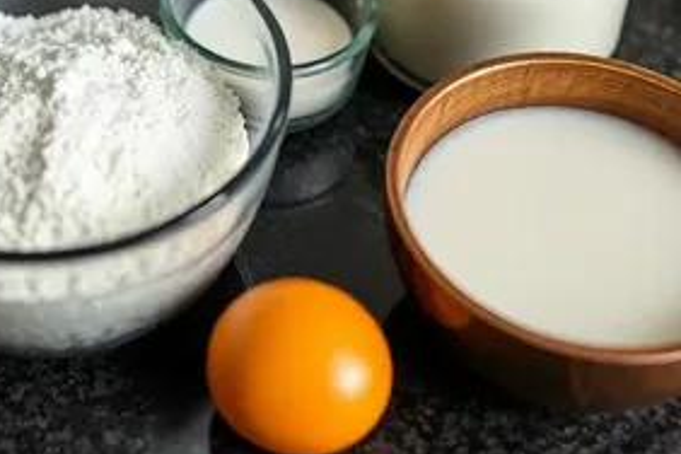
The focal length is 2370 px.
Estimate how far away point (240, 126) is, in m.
0.671
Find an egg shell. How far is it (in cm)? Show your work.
Pixel: (300, 368)
Edge pixels: (216, 324), (382, 414)
Apparent span = sqrt((382 - 216)**2 + (414 - 324)**2) = 189 px
Physical span ~ 5.0 cm
Distance from the camera = focal length * physical span / apparent span = 2370 * 5.0 / 189 = 62.7 cm
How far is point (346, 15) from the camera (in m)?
0.744
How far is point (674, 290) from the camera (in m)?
0.647
